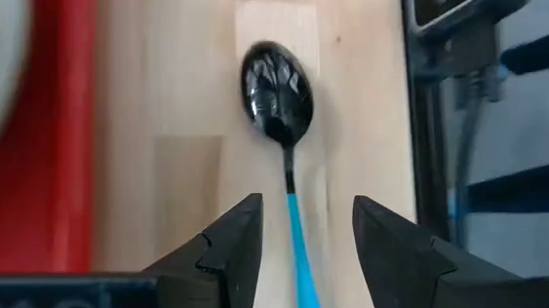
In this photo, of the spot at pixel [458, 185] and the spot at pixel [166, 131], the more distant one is the spot at pixel [458, 185].
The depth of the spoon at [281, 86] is 17 cm.
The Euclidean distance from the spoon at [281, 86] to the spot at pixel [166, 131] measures 6 cm.
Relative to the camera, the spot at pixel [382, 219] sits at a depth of 8 cm.
